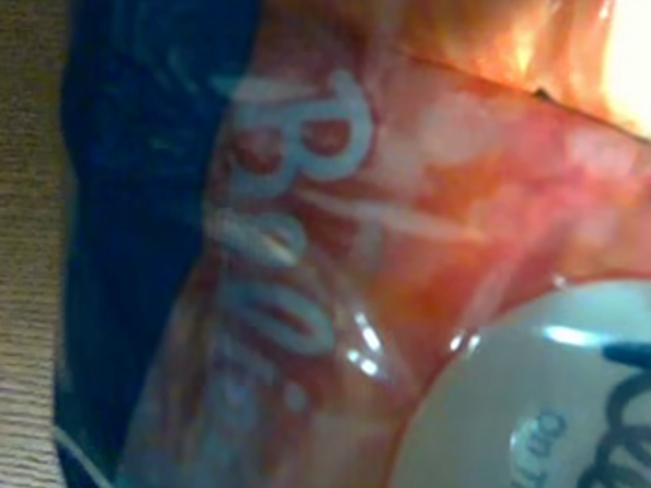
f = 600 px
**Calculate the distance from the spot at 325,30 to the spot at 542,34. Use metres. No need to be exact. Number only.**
0.04

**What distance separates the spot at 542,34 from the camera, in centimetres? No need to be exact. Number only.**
10

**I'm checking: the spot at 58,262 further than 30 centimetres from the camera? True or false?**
false

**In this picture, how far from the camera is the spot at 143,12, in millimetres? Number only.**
120

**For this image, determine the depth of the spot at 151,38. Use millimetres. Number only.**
120

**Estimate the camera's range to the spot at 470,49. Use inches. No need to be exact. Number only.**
4

